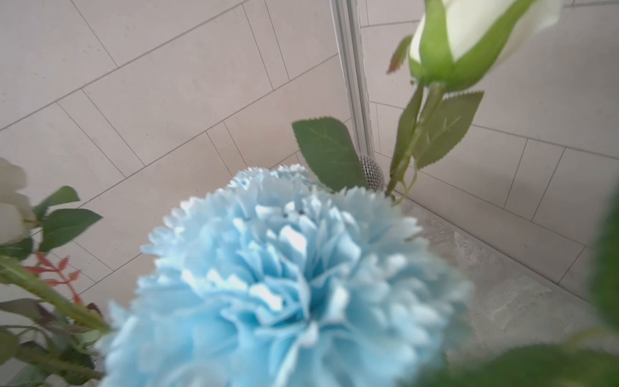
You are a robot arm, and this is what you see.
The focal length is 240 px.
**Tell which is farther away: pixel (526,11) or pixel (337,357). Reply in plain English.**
Pixel (526,11) lies farther out.

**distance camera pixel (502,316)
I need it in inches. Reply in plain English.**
The camera is 14.2 inches from pixel (502,316).

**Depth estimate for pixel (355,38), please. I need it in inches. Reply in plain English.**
18.7 inches or so.

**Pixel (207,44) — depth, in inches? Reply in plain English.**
I'd say 15.3 inches.

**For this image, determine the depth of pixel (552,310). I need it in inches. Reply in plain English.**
That's 13.9 inches.

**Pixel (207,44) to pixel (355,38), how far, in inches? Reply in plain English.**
roughly 10.7 inches

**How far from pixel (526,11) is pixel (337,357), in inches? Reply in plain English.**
Straight line: 5.1 inches.

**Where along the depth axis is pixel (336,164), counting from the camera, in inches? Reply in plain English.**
Around 4.5 inches.

